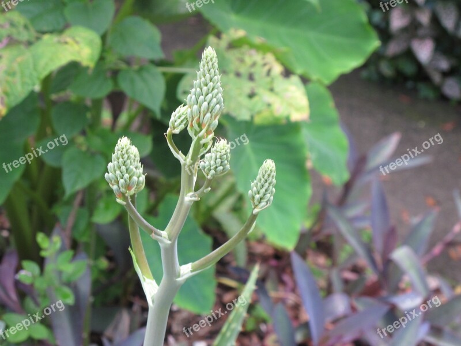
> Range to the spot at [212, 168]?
The depth of the spot at [212, 168] is 60.8 cm.
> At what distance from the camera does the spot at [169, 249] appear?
Seen from the camera, the spot at [169, 249] lies at a depth of 66.2 cm.
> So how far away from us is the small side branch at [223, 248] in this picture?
From the lens, the small side branch at [223, 248] is about 65.5 cm away.
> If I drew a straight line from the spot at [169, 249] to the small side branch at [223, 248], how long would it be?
The estimated distance from the small side branch at [223, 248] to the spot at [169, 249] is 5.2 cm.
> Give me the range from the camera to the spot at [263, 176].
The spot at [263, 176] has a depth from the camera of 61.1 cm.
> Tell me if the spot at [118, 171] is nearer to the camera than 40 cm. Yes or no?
No.
